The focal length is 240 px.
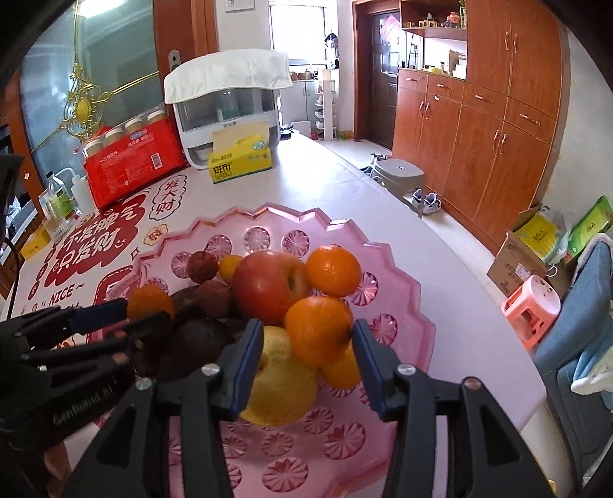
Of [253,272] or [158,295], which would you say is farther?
[253,272]

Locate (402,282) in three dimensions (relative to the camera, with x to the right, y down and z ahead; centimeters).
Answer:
(7.3, 1.5, 17.0)

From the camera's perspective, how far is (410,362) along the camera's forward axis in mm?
131

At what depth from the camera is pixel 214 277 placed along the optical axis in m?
0.217

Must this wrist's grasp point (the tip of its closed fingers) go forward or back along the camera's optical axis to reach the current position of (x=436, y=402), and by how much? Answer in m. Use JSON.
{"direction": "back", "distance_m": 0.066}

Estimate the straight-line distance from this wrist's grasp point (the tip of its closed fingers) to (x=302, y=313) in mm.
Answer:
9

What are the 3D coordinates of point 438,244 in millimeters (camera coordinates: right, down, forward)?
(184, -27, 293)

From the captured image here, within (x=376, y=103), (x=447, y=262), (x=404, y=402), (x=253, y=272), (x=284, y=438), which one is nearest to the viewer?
(x=404, y=402)

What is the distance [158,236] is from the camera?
0.340m

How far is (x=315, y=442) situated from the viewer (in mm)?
120

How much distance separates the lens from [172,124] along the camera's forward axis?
48.2 cm

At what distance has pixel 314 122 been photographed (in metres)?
2.899

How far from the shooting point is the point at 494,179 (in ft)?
3.517

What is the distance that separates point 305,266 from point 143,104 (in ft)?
2.498

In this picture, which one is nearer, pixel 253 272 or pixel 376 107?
pixel 253 272

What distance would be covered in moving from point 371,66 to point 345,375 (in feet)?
11.179

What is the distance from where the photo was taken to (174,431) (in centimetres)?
11.8

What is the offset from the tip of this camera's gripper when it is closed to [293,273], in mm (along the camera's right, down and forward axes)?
(-12, -29, 56)

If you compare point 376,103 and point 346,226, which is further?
point 376,103

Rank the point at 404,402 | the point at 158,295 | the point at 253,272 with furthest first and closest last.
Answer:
the point at 253,272, the point at 158,295, the point at 404,402

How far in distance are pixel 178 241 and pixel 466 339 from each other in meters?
0.324

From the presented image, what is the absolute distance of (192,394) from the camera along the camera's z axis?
0.063 meters

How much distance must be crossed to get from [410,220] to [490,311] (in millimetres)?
183

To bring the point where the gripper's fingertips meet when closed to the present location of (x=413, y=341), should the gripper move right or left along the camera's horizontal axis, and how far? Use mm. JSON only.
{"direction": "right", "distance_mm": 70}

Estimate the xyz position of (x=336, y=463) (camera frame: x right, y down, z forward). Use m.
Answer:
(0.017, 0.114, 0.097)

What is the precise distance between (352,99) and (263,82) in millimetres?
2845

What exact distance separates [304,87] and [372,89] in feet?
2.995
